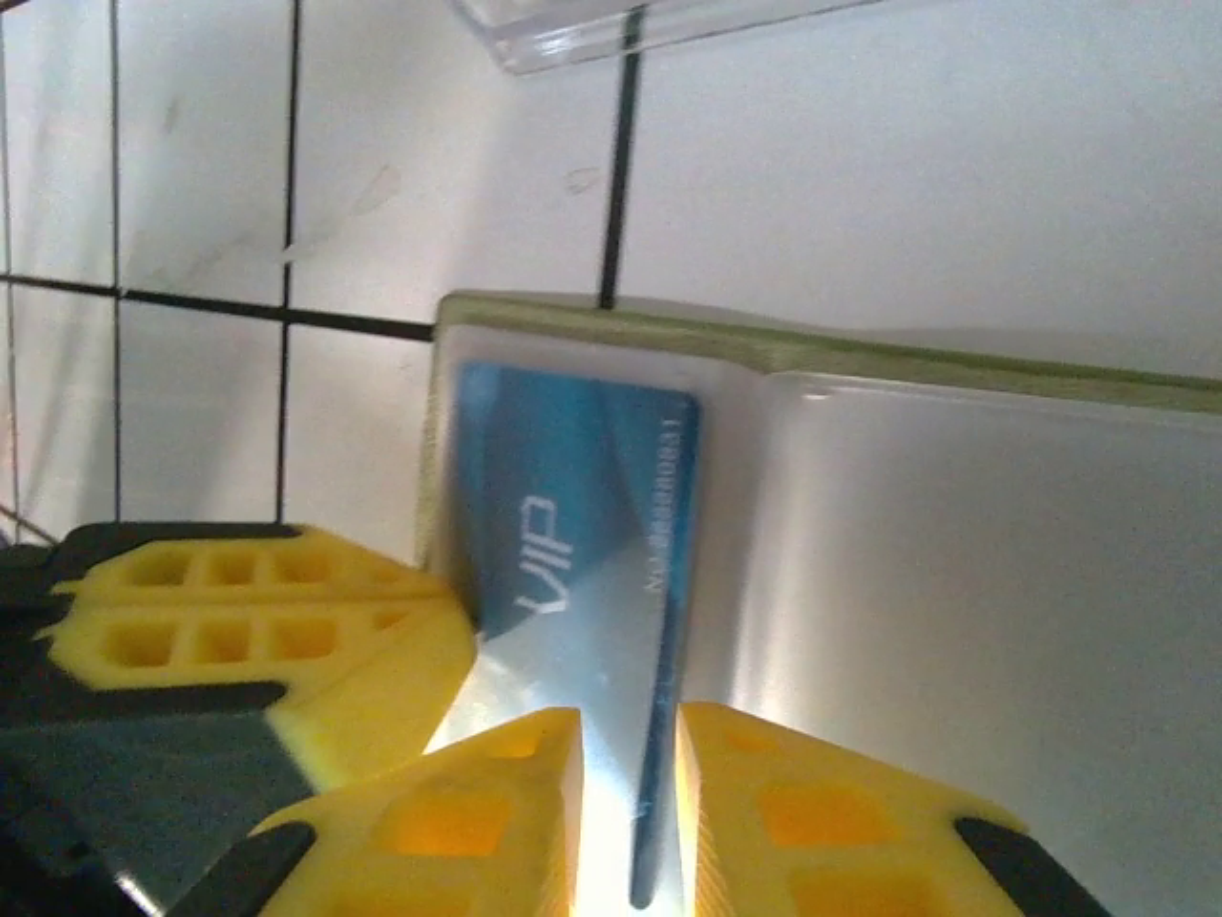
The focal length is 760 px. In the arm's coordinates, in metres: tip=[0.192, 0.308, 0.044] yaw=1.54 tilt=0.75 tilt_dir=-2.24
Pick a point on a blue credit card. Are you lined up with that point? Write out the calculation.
Blue credit card: pixel (575, 482)
Where the gripper would land if lowered straight down: (718, 693)
Gap right in the picture ≈ -0.025 m
Gap up in the picture ≈ 0.030 m
Picture right, in the arm's axes = (cos(yaw), sin(yaw)) = (cos(1.54), sin(1.54)) = (0.031, 1.000)
Picture up, in the arm's axes = (-sin(yaw), cos(yaw)) = (-1.000, 0.031)
Move = gap right * picture right + gap up * picture up = -0.025 * (0.031, 1.000) + 0.030 * (-1.000, 0.031) = (-0.031, -0.024) m
New position = tip + move = (0.192, 0.308) + (-0.031, -0.024) = (0.161, 0.284) m
Length of the move = sqrt((-0.031)^2 + (-0.024)^2) = 0.039 m
Lined up (within 0.02 m)? 0.039 >= 0.02, so no
